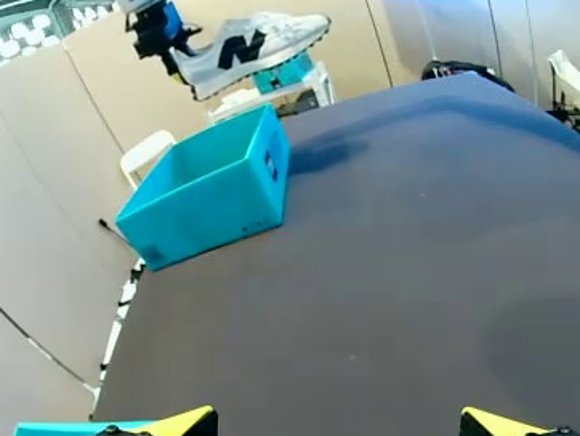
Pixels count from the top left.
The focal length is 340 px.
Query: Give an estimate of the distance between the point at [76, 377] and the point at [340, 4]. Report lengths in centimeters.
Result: 274.8 cm or so.
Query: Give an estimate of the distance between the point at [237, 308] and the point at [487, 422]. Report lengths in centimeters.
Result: 42.8 cm or so.
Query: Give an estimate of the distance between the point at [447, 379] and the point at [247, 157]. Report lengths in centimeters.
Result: 42.2 cm or so.
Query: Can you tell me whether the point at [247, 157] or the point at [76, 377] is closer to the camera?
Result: The closer one is the point at [247, 157].
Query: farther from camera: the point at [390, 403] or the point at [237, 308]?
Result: The point at [237, 308], it's more distant.
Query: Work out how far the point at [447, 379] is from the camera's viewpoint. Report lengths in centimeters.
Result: 27.0 cm or so.
